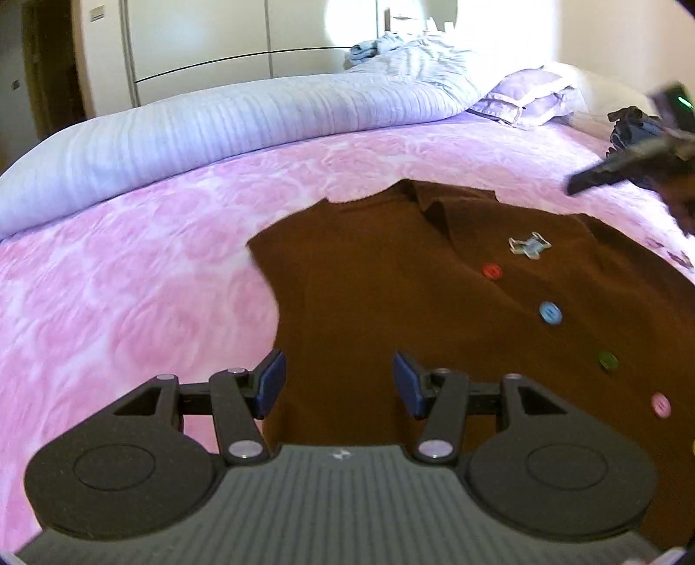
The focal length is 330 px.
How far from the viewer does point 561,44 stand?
91.8cm

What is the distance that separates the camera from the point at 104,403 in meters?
0.182

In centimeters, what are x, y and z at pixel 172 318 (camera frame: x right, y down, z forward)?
(-15.0, 3.6, 25.9)

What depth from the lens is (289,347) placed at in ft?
0.735

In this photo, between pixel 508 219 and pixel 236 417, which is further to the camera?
pixel 508 219

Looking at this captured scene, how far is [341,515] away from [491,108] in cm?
109.3

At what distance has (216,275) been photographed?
30.8 cm

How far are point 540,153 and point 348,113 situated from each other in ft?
1.559

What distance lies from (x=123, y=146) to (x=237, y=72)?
1264 millimetres

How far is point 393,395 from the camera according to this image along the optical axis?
0.183m

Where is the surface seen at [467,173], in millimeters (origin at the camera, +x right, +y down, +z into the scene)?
(218, -182, 509)

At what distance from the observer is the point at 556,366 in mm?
182

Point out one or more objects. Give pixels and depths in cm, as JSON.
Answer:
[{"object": "brown vest", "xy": [391, 304], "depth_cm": 25.1}]

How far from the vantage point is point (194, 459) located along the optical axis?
0.054 metres

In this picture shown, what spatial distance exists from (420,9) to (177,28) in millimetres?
1420

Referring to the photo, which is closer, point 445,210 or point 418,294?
point 418,294

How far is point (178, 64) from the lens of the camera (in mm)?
1227

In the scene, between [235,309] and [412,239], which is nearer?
[235,309]
